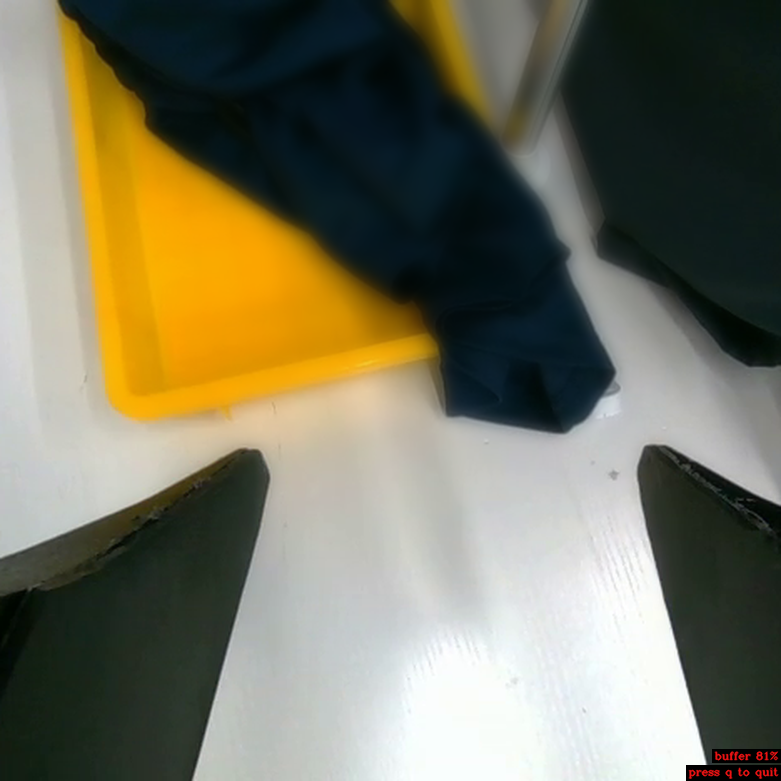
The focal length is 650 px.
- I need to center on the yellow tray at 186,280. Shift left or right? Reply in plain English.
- The yellow tray at 186,280? left.
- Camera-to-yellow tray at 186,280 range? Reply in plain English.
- Roughly 0.410 m from the viewpoint.
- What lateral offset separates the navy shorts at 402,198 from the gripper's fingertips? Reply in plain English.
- 0.027 m left to line up with the navy shorts at 402,198.
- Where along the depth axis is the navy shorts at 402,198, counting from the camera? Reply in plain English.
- I'd say 0.370 m.
